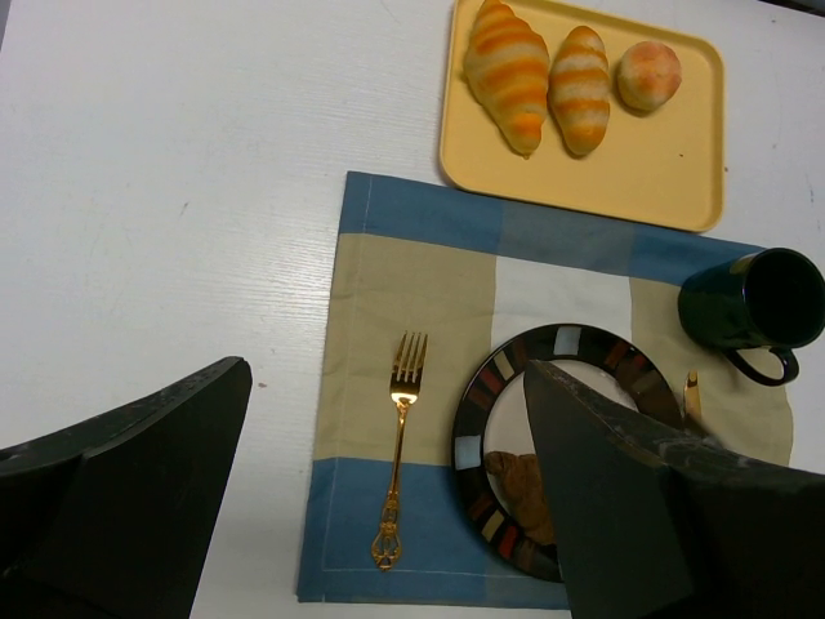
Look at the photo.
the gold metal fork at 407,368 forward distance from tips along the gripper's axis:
16.5 centimeters
